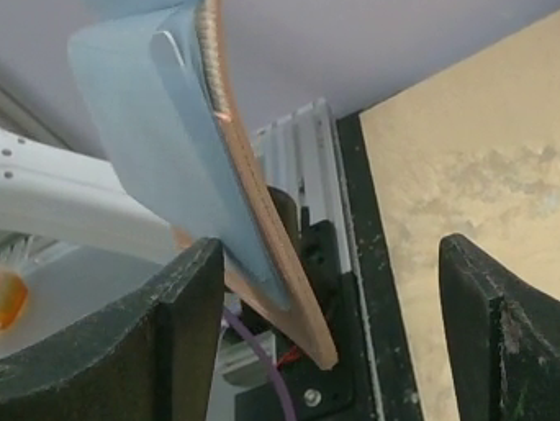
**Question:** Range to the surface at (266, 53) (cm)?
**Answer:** Approximately 73.1 centimeters

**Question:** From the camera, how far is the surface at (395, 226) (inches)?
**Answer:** Approximately 23.9 inches

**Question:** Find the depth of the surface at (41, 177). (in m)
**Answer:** Approximately 0.440 meters

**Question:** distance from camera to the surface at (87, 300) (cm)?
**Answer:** Approximately 81.4 centimeters

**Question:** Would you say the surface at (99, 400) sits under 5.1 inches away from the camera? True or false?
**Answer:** True

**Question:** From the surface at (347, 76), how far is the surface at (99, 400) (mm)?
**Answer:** Approximately 708 millimeters

